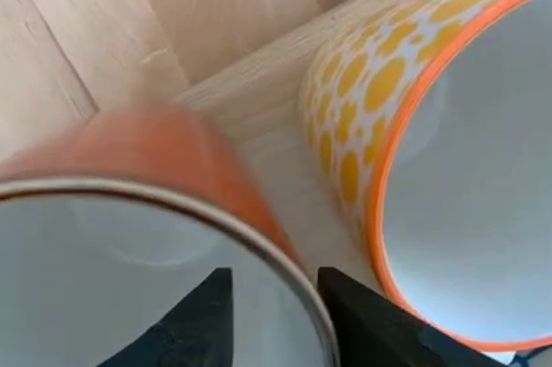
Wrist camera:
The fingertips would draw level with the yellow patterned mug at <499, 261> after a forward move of 0.8 in.
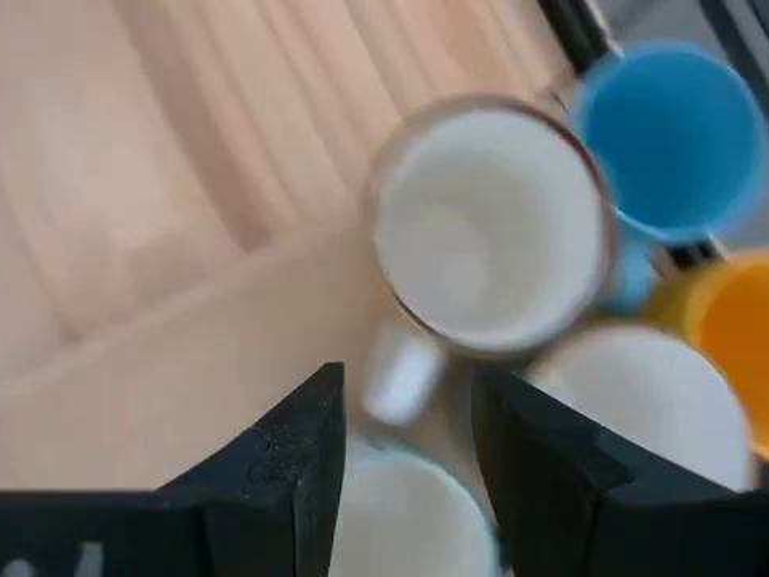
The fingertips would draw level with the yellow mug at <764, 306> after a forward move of 5.0 in.
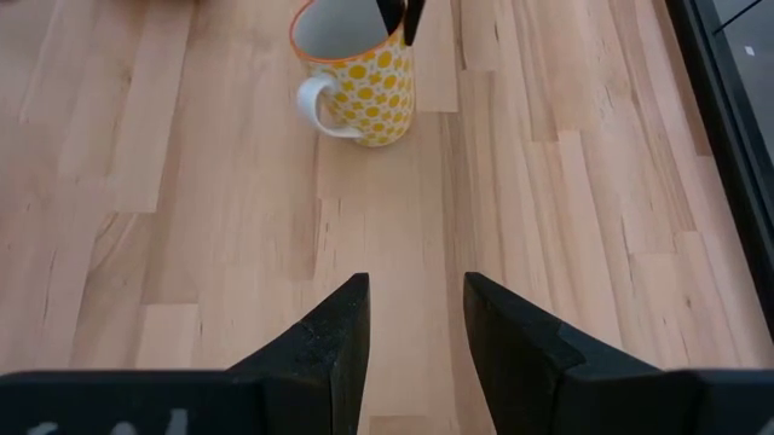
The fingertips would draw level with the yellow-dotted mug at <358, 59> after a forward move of 7.3 in.
